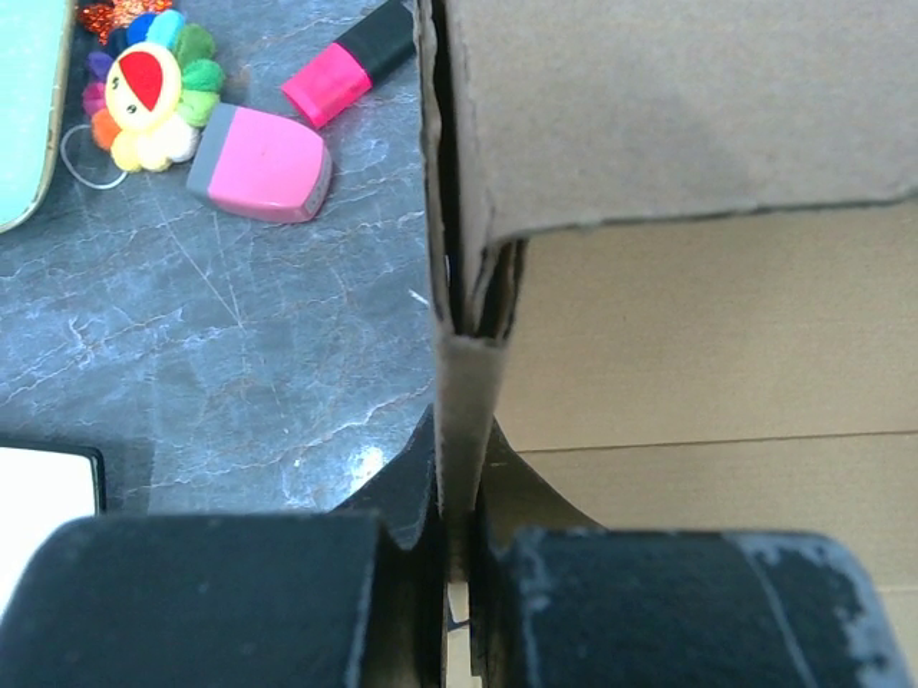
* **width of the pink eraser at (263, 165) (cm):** 5.5
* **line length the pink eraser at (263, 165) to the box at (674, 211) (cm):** 22.4
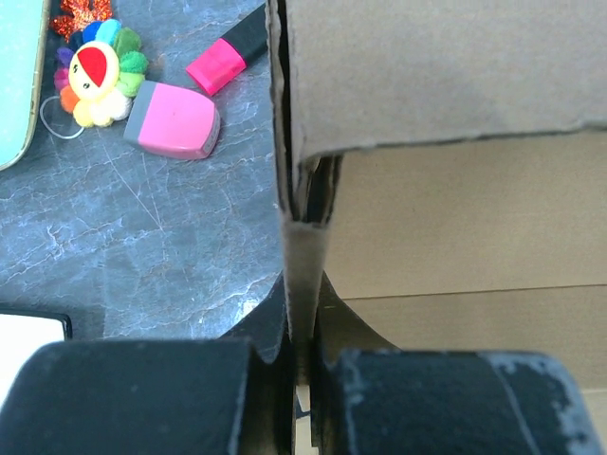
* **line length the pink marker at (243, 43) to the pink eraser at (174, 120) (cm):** 7.0
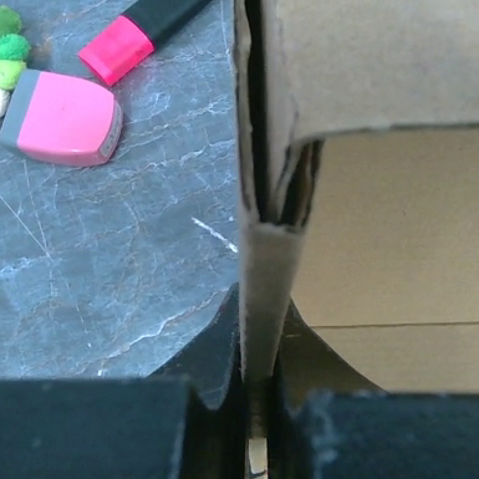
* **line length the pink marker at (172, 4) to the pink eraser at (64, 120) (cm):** 8.7
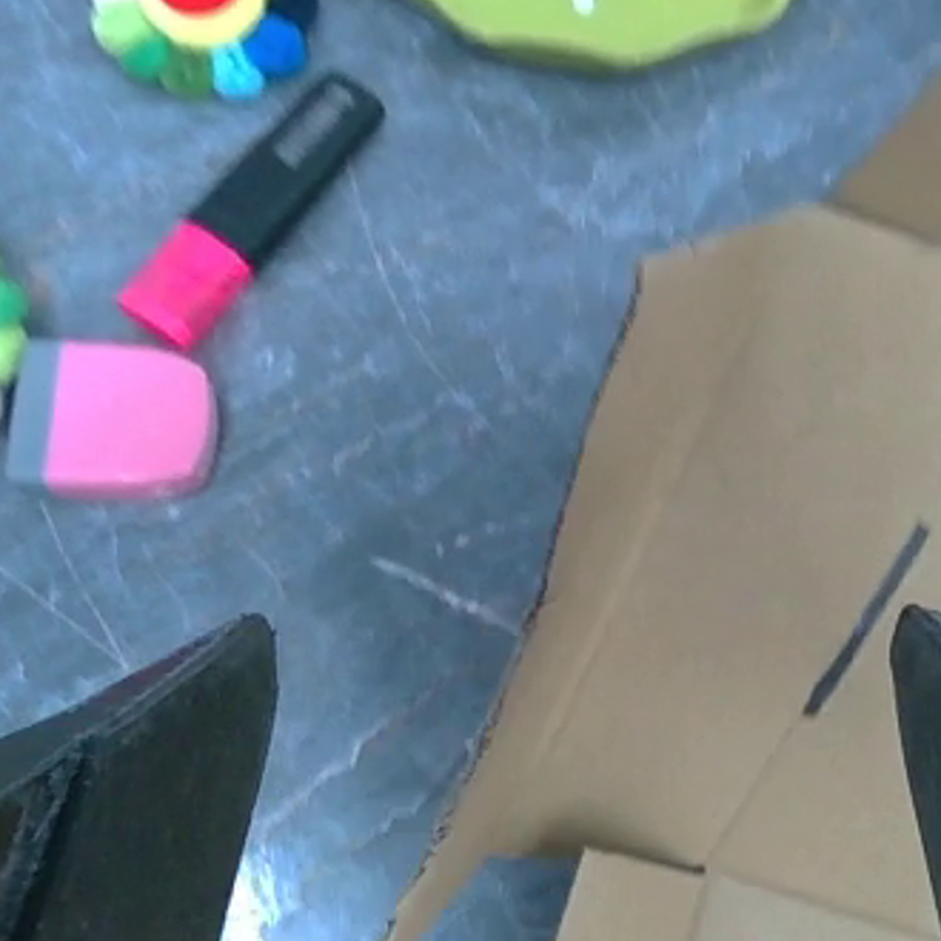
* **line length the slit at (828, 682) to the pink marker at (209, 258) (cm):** 21.7
